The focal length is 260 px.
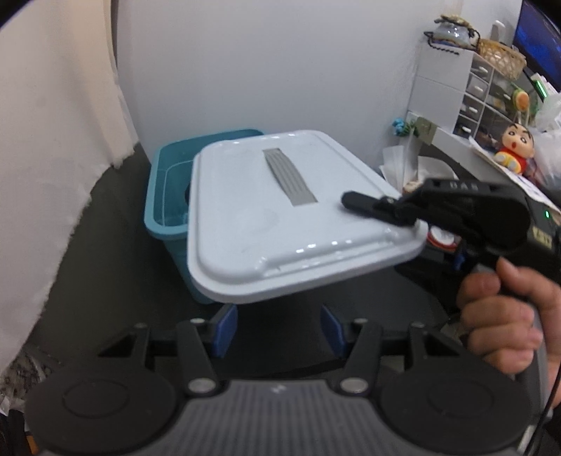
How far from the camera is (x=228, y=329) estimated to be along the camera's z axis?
0.377ft

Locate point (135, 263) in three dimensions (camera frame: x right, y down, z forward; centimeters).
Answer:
(-17.2, 1.8, 27.7)

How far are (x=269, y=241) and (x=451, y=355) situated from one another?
0.455 feet

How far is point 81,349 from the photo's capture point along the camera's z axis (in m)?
0.134

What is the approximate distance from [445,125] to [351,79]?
214mm

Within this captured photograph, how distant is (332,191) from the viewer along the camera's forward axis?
0.227m

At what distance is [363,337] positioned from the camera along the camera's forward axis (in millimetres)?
87

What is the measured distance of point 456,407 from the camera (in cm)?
4.3

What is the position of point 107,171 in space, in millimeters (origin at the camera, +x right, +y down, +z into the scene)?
(-206, -92, 253)

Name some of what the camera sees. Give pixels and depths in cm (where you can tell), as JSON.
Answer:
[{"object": "teal storage box", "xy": [168, 196]}, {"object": "cream curtain", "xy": [52, 158]}, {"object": "white lid", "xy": [280, 214], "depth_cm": 20.7}, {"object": "wicker basket", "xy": [501, 58]}, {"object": "cartoon doll", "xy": [517, 147]}]

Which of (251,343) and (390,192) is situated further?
(251,343)

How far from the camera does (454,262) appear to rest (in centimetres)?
16.2

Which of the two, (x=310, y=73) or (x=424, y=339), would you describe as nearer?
(x=424, y=339)

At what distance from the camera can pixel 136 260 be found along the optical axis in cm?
28.2

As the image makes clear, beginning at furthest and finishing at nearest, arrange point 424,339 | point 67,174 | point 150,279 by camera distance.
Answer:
1. point 150,279
2. point 67,174
3. point 424,339

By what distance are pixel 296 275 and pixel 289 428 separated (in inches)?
4.84

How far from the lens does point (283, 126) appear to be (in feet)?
1.639

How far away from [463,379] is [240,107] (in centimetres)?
52.9
